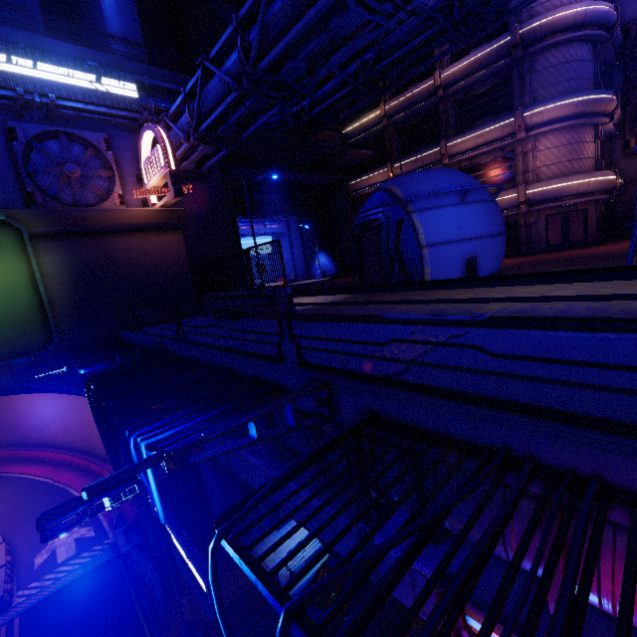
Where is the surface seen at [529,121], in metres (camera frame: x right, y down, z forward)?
(13.34, -12.46, 20.19)

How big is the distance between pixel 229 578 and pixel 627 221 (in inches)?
1405

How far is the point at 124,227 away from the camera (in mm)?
15555

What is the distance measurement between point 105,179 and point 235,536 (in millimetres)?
20596

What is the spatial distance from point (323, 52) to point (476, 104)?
1742cm

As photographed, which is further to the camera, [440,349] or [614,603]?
[440,349]

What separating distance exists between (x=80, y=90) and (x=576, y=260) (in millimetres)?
24513

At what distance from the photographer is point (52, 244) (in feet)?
45.6

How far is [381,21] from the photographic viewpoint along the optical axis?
9.52 metres

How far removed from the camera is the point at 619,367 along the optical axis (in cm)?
238

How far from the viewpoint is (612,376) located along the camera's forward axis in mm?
3631

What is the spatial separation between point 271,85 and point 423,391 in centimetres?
1438

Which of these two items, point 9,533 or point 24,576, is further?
point 9,533

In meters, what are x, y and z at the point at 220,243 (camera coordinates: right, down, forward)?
(-6.86, -5.26, 22.28)

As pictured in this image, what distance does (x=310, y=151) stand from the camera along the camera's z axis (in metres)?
24.3

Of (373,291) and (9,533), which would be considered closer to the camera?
(373,291)

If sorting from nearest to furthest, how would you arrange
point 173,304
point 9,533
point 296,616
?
point 296,616
point 173,304
point 9,533

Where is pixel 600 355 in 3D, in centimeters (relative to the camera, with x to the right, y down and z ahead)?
(375, 50, 424)

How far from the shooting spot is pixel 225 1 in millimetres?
25922

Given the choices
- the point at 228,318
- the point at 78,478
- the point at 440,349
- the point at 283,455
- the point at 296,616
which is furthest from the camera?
the point at 78,478

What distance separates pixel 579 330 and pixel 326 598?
14.2 metres

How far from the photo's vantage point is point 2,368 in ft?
42.5

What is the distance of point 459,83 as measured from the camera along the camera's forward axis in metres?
22.8
